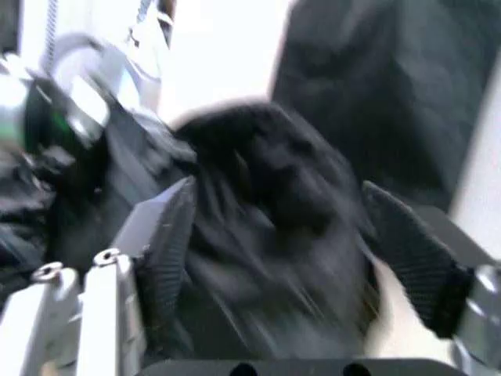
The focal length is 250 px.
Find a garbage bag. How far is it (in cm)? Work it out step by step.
Location: (387, 76)
Endpoints: (283, 48), (478, 108)
Size in the image = √((478 − 283)² + (108 − 48)²) = 204 px
Physical size ≈ 28.9 cm
Depth = focal length × physical size / size in the image = 250 × 28.9 / 204 = 35.4 cm
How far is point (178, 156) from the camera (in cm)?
29.0
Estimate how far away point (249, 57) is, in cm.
54.9
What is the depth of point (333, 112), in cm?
40.5
